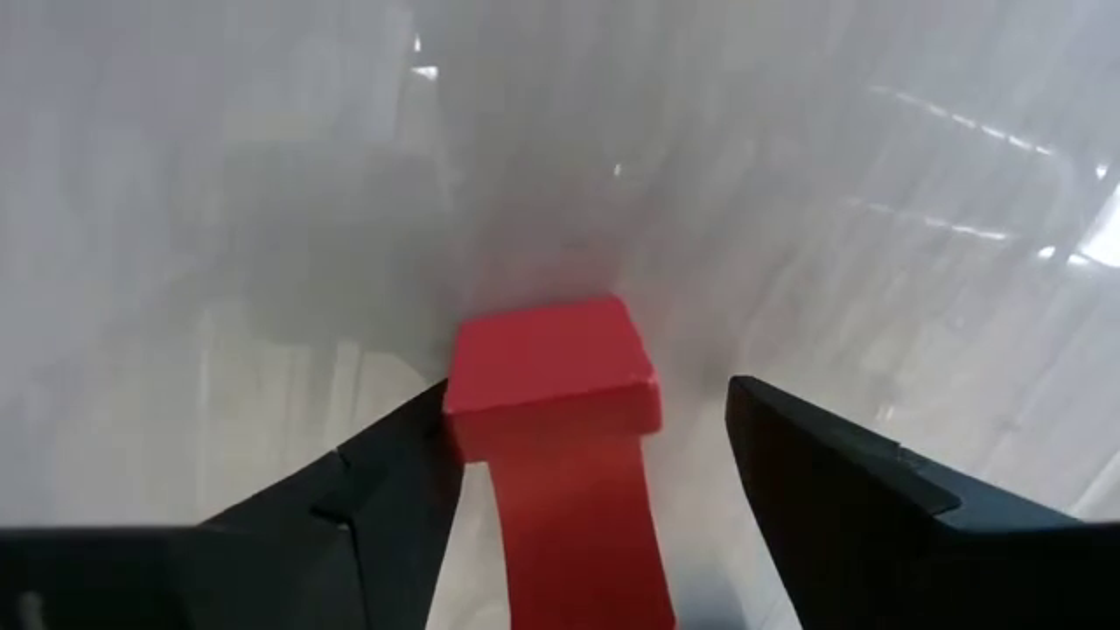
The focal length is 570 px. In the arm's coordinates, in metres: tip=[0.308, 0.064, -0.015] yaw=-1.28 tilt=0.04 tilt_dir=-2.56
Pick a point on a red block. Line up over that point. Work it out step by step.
Red block: pixel (552, 371)
Going straight down, the gripper lands at: (610, 406)
Error right in the image ≈ -0.012 m
Error up in the image ≈ 0.019 m
Image right, in the arm's axes = (cos(yaw), sin(yaw)) = (cos(-1.28), sin(-1.28)) = (0.287, -0.958)
Image up, in the arm's axes = (-sin(yaw), cos(yaw)) = (0.958, 0.287)
Move = error right × image right + error up × image up = -0.012 × (0.287, -0.958) + 0.019 × (0.958, 0.287) = (0.015, 0.017) m
Target = tip + move = (0.308, 0.064) + (0.015, 0.017) = (0.323, 0.081) m
Length of the move = √(0.015² + 0.017²) = 0.023 m
Lined up before the move (within 0.02 m)? 0.023 ≥ 0.02, so no
